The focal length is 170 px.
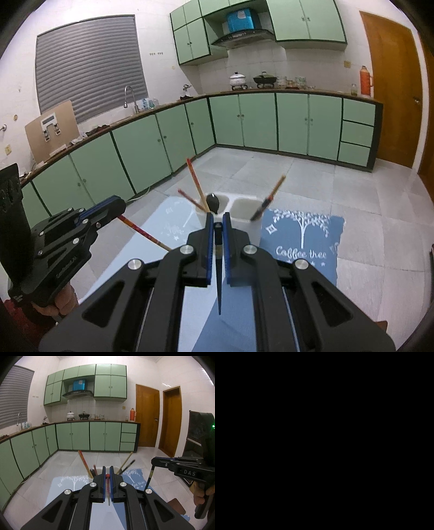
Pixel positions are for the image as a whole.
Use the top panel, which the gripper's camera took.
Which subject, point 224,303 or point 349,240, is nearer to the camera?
point 224,303

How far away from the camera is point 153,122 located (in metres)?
1.50

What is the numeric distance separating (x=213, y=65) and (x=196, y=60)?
399 mm

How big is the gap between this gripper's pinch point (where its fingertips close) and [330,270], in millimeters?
346

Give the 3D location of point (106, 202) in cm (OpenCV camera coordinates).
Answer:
(-11.7, 2.6, 14.6)

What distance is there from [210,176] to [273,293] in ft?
5.56

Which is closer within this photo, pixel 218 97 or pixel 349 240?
pixel 349 240

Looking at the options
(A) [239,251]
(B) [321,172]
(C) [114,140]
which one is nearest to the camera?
(A) [239,251]

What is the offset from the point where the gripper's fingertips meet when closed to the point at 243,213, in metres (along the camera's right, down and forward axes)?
(0.057, 0.046, 0.240)

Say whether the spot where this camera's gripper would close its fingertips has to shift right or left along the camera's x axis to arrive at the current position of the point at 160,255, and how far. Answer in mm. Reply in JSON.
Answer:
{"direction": "left", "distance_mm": 158}

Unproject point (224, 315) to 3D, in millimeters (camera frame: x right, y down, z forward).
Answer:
(14, 277, 244)

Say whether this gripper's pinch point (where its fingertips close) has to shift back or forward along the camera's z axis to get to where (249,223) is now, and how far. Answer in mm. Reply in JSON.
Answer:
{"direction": "forward", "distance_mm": 182}

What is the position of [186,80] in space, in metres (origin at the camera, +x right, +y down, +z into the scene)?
(-0.499, -1.573, 2.342)

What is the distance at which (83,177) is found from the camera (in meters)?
1.07

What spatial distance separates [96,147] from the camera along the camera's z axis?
1.13 metres

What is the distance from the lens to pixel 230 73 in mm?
2201

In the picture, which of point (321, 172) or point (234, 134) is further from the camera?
point (234, 134)

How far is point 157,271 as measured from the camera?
68 millimetres

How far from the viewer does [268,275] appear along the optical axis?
0.06 m

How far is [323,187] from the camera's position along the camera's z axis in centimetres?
126.6

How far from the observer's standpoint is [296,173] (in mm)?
1530

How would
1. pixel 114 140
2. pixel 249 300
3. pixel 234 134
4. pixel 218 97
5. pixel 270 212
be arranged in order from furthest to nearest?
1. pixel 234 134
2. pixel 218 97
3. pixel 114 140
4. pixel 270 212
5. pixel 249 300

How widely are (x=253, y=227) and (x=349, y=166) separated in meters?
1.75

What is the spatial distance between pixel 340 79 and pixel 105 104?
2835mm

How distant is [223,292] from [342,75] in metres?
2.33

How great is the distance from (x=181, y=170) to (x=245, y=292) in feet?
5.86

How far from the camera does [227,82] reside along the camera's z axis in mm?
2327
